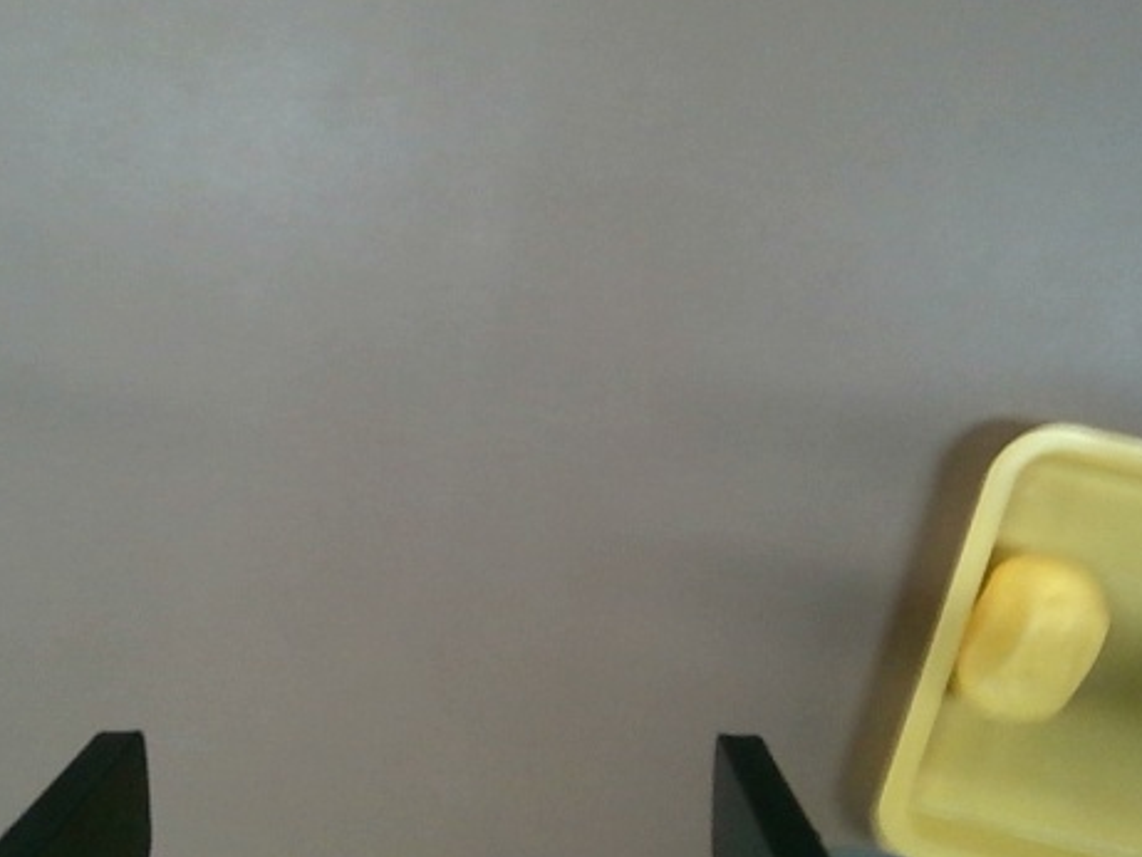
Find the real distance, not the image one, between the tray at (925, 684) and the potato at (1031, 635).
[1] 2.7 cm
[2] 4.1 cm
[3] 6.2 cm
[4] 1.8 cm
Answer: 3
